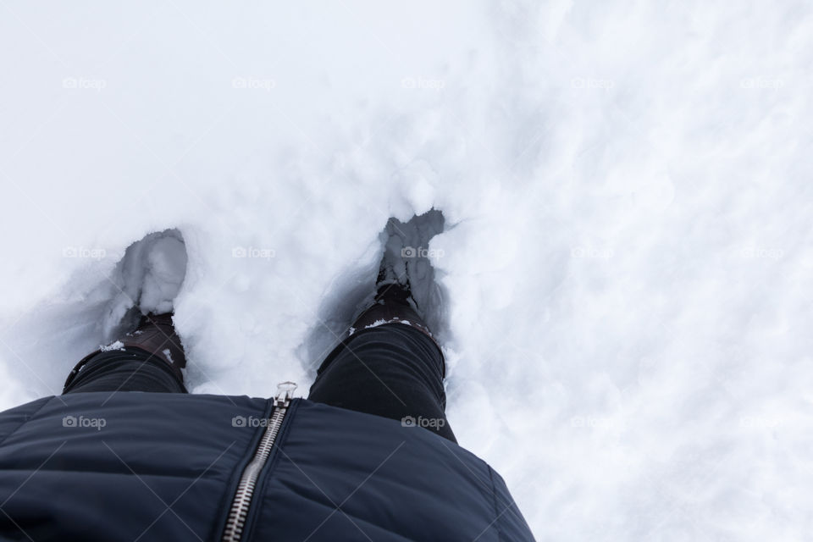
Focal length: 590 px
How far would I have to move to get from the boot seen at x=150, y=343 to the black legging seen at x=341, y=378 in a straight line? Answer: 0.314 meters.
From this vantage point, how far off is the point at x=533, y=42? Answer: 0.789 meters.
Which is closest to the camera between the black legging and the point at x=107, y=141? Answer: The black legging.
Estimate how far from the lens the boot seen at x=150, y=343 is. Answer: 0.741 meters.
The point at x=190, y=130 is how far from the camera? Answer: 0.738 meters.
